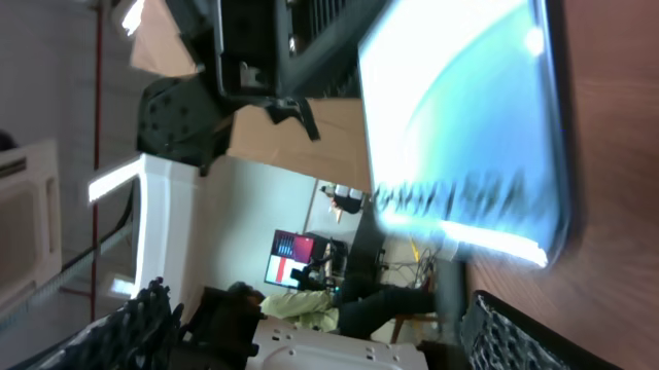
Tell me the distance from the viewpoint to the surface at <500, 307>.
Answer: about 8 cm
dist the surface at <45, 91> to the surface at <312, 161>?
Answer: about 353 cm
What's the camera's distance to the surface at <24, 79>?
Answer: about 293 cm
